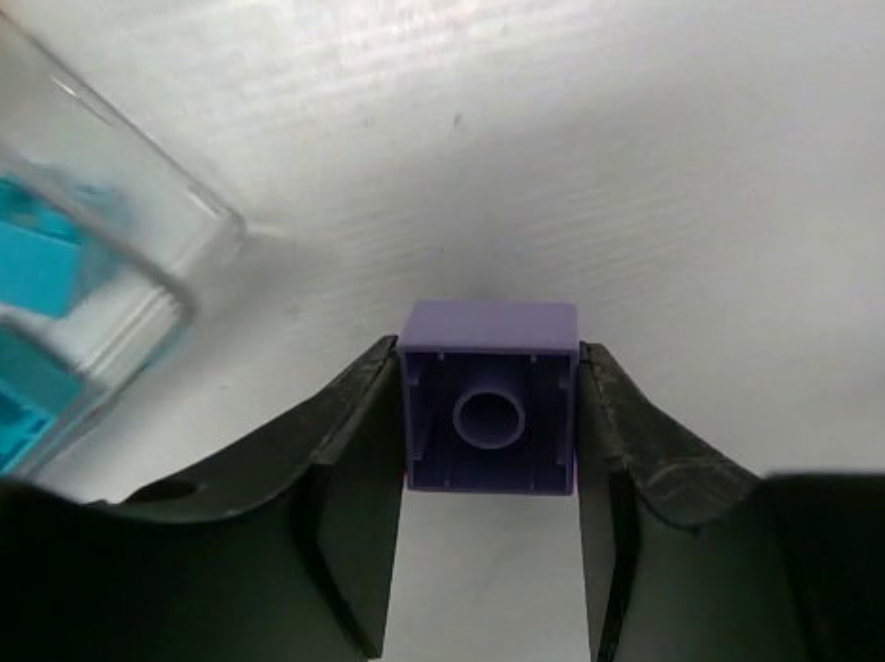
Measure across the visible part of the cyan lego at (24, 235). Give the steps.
True span: about 2.5 cm
Edge pixels: (5, 302), (35, 197)
Span in the image = sqrt((35 - 5)^2 + (302 - 197)^2) = 109 px
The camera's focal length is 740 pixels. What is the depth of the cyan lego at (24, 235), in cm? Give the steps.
Distance from the camera = focal length * true span / span in the image = 740 * 2.5 / 109 = 17.0 cm
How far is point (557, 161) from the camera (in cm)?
20.4
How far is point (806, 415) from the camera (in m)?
0.23
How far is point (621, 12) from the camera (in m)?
0.20
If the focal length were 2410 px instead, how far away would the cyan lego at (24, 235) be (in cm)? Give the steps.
Distance from the camera = focal length * true span / span in the image = 2410 * 2.5 / 109 = 55.3 cm
